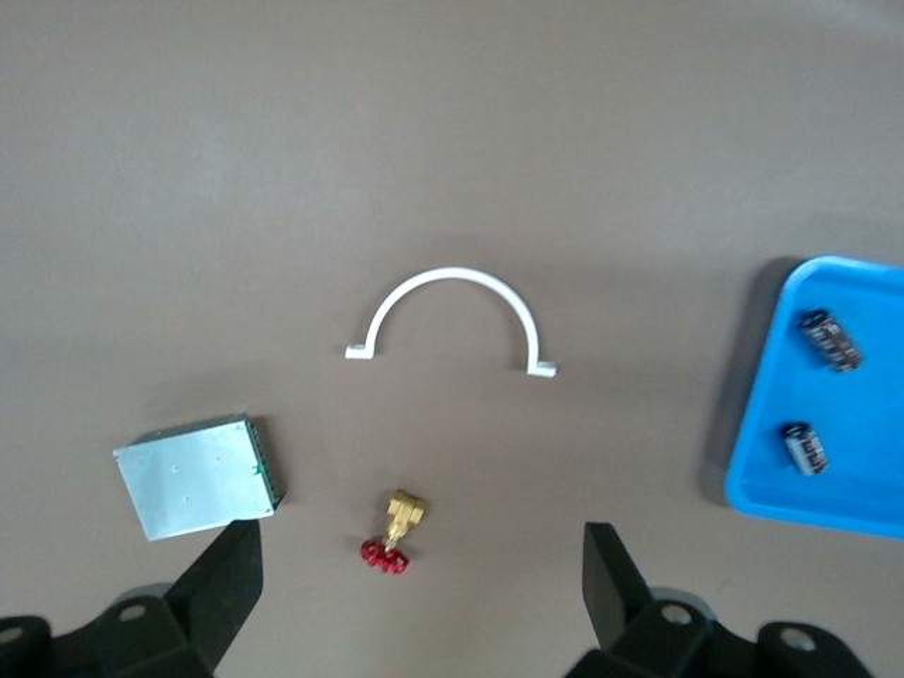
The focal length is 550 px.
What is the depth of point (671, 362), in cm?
54.5
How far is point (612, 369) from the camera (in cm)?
54.5
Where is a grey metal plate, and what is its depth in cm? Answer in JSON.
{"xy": [198, 473], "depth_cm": 51.9}
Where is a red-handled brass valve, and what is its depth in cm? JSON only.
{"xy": [393, 527], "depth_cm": 54.9}
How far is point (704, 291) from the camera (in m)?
0.531
